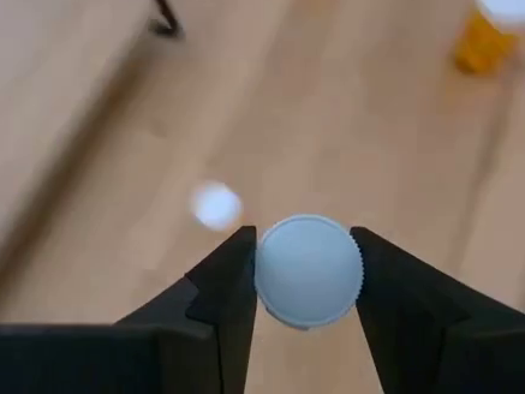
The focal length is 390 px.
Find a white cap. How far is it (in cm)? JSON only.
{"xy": [309, 273], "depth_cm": 9.1}
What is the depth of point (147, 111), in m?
0.326
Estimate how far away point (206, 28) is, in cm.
34.7
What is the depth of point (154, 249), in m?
0.287
